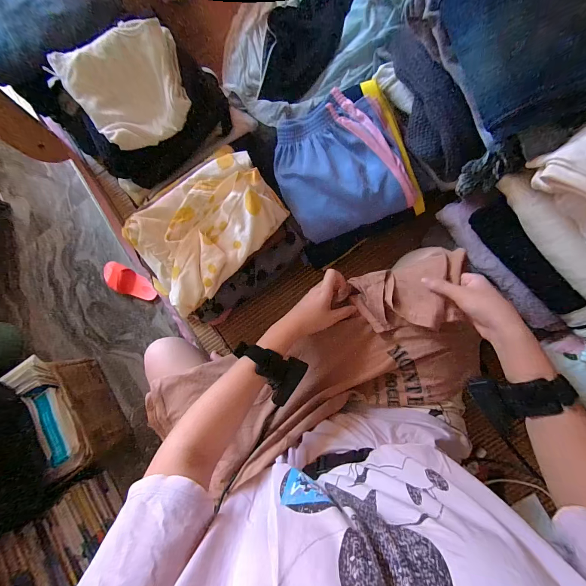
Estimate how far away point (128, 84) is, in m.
0.458
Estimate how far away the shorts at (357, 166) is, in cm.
50.3
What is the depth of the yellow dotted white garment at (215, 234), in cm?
47.7
